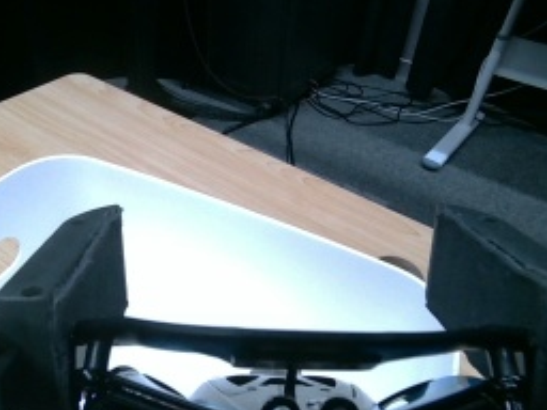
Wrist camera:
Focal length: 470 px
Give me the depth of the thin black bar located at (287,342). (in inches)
Depth: 2.7 in.
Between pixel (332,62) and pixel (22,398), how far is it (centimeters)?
213.6 cm
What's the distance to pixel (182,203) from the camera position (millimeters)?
About 273 mm.
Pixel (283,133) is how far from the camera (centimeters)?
182.9 cm from the camera.
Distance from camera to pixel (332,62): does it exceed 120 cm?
Yes
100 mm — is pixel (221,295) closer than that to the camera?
No
